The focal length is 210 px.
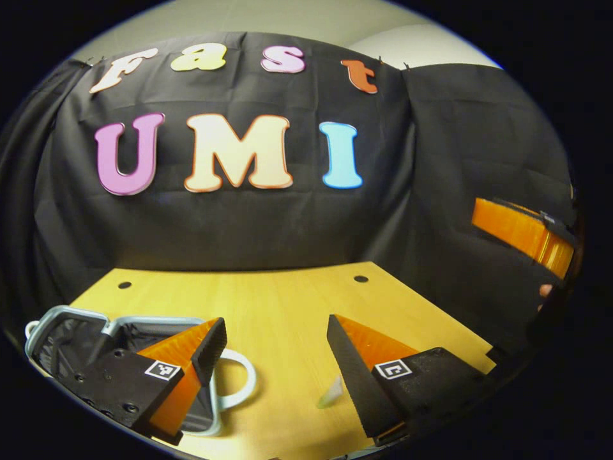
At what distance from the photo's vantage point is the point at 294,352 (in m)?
0.35

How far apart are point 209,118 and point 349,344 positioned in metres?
0.69

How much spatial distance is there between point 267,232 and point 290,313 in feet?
1.05

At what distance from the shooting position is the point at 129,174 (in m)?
0.45

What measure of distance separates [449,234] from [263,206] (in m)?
0.79

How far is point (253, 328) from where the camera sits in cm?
41.2

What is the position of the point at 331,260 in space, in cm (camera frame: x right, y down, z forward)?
(10.0, 13.6, 80.4)

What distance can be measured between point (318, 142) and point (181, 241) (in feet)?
2.00

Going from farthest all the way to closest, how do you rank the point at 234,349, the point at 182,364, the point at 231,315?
the point at 231,315 > the point at 234,349 > the point at 182,364

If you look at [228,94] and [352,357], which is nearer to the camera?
[352,357]

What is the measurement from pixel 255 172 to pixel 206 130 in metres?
0.23

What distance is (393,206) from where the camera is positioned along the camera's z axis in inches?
32.03

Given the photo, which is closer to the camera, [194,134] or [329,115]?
[194,134]

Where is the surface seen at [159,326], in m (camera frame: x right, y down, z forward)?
(-0.278, 0.216, 0.278)

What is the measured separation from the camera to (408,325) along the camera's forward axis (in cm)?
43.2

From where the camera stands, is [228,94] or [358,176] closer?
[228,94]

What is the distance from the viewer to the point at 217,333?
11.4 centimetres

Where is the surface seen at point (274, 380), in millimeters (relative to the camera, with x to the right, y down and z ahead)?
(-45, 306, 269)

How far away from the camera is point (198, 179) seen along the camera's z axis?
1.789 ft

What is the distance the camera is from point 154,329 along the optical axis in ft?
0.89

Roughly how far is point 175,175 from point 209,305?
17.95 inches

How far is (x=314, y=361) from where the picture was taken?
1.071 feet

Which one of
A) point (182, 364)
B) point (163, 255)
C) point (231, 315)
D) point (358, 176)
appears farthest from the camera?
point (358, 176)
